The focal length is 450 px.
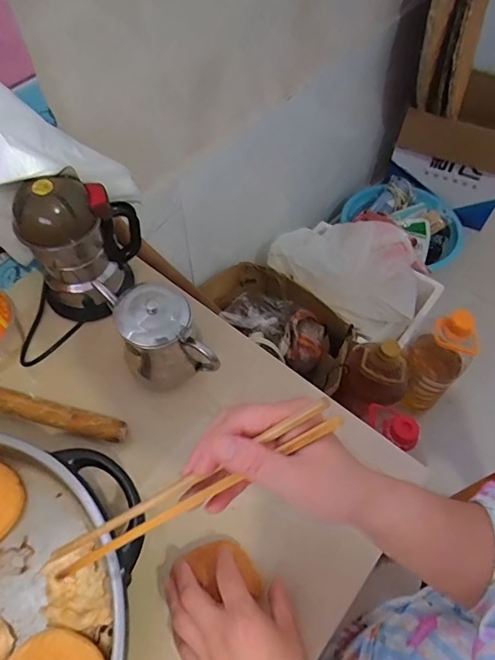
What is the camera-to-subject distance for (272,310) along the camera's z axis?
1.249 m

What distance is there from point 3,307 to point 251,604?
427 mm

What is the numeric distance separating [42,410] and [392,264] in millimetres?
994

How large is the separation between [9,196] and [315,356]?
2.571 feet

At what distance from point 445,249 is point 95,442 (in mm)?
1543

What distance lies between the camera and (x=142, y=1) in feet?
1.937

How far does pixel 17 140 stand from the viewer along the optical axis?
485 millimetres

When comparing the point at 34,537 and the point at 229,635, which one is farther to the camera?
the point at 34,537

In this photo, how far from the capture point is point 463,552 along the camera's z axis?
1.085ft

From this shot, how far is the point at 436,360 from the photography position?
1.273 m

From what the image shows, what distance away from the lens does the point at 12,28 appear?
1.559 feet

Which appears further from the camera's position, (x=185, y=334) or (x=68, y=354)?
(x=68, y=354)

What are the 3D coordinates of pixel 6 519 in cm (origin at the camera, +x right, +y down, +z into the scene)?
(-23.0, 18.0, 42.6)

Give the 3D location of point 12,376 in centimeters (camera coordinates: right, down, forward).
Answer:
(-31.0, 6.1, 59.0)

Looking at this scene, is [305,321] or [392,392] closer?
[392,392]

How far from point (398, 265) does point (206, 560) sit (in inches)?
39.53

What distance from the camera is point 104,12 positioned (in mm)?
559

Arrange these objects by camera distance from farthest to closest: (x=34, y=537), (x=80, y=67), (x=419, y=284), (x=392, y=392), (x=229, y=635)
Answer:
(x=419, y=284)
(x=392, y=392)
(x=80, y=67)
(x=34, y=537)
(x=229, y=635)

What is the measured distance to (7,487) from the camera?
437 millimetres

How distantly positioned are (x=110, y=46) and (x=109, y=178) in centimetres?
17.1

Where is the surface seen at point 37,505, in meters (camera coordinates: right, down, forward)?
(-0.207, 0.173, 0.440)

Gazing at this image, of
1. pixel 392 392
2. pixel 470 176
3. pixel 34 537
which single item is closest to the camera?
pixel 34 537

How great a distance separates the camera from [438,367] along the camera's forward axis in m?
1.280
